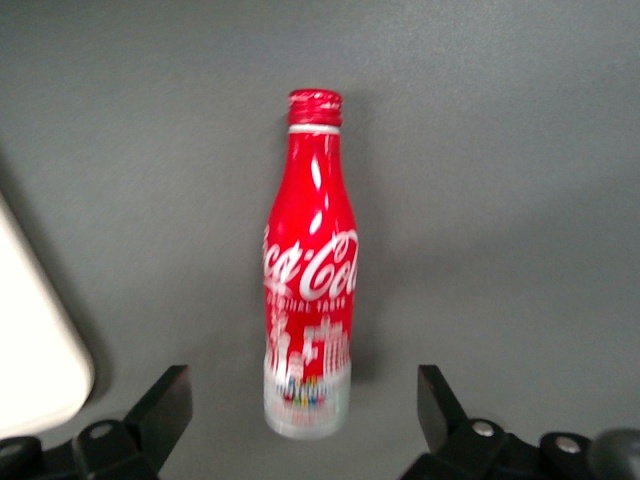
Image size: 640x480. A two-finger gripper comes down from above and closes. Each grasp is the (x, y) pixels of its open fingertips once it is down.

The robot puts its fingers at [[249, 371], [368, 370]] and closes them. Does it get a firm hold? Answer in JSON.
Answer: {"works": false, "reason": "off_balance"}

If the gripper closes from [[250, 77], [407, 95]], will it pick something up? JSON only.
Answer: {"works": false, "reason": "off_balance"}

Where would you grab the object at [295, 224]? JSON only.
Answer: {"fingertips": [[246, 262], [375, 266]]}

